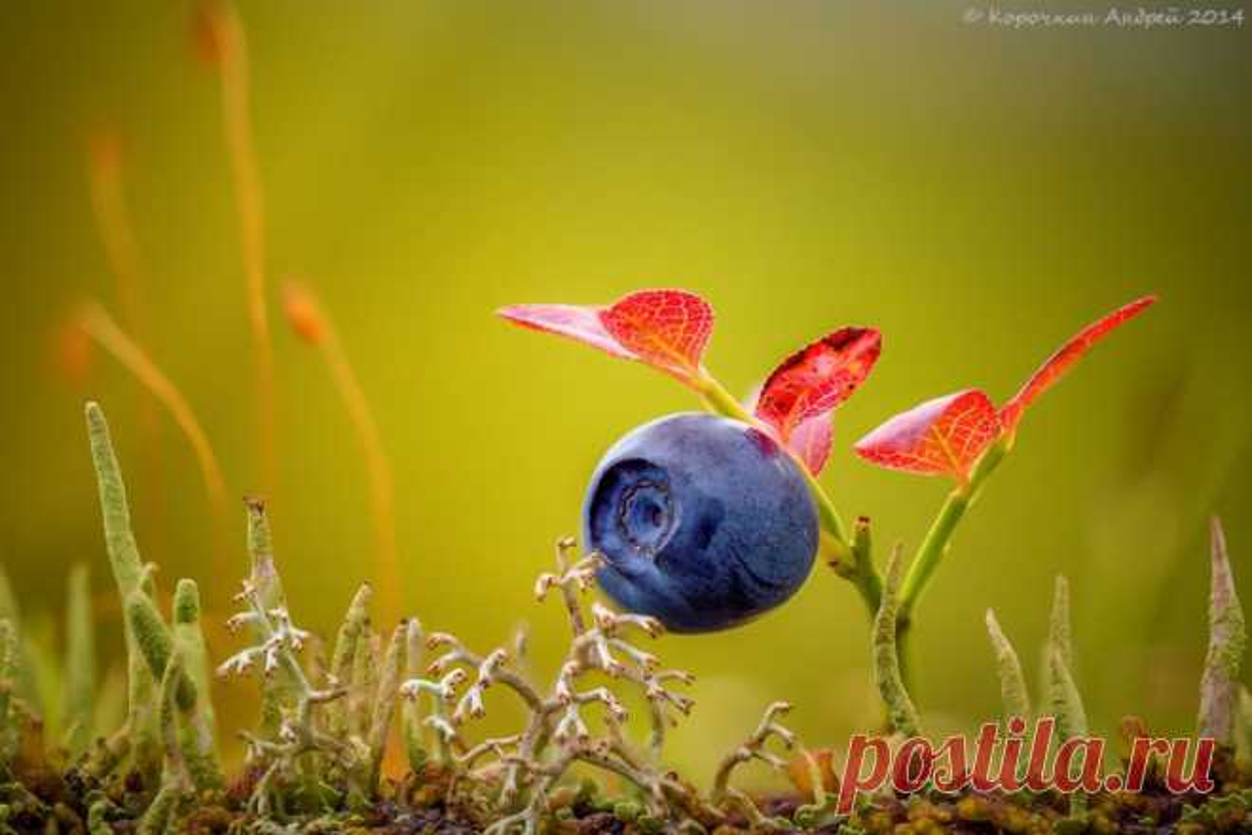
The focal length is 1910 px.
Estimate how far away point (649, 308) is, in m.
0.064
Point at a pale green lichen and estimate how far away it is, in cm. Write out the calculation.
Location: (128, 585)
Edge pixels: (93, 403), (150, 775)
Apparent span = √((150 − 93)² + (775 − 403)²) = 376 px
Real span ≈ 1.3 cm
Depth = focal length × real span ÷ apparent span = 1910 × 1.3 ÷ 376 = 6.6 cm
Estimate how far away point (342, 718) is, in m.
0.068
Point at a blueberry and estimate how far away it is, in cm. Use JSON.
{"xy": [700, 522], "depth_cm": 6.5}
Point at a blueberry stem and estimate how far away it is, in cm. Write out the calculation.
Location: (826, 507)
Edge pixels: (702, 371), (881, 596)
Apparent span = √((881 − 702)² + (596 − 371)²) = 288 px
Real span ≈ 1.0 cm
Depth = focal length × real span ÷ apparent span = 1910 × 1.0 ÷ 288 = 6.6 cm
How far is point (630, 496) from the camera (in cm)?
6.7
